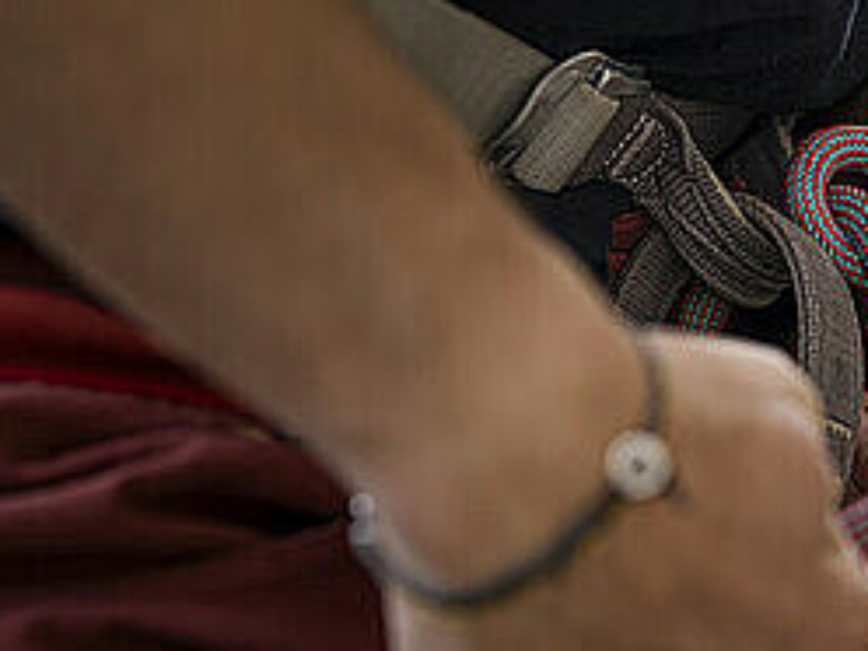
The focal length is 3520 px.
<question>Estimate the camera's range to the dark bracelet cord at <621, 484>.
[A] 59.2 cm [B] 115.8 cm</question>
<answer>A</answer>
